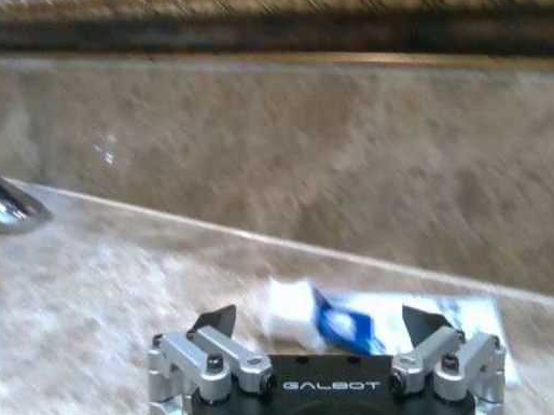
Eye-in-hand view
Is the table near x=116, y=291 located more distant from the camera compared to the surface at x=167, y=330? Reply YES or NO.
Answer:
YES
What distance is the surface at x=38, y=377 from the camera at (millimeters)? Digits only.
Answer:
238
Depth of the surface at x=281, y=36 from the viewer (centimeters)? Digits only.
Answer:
28.2
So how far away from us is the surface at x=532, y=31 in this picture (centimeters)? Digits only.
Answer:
20.3
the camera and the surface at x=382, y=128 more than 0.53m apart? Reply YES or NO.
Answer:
NO
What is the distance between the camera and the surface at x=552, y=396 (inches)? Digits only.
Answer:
7.3
